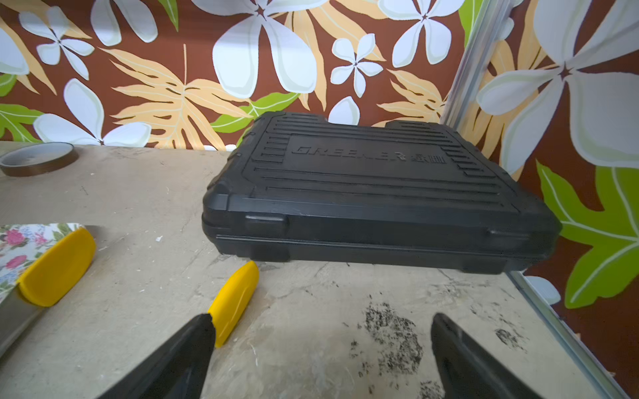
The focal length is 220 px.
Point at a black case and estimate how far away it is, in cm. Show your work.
Location: (393, 194)
Endpoints: (210, 183), (541, 201)
Size in pixels = sqrt((541 - 210)^2 + (201 - 183)^2) = 331 px
Real size ≈ 34.9 cm
Depth = focal length * real size / size in pixels = 220 * 34.9 / 331 = 23.2 cm
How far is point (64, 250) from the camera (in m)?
0.20
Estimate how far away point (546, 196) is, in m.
0.30
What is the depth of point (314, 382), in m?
0.17
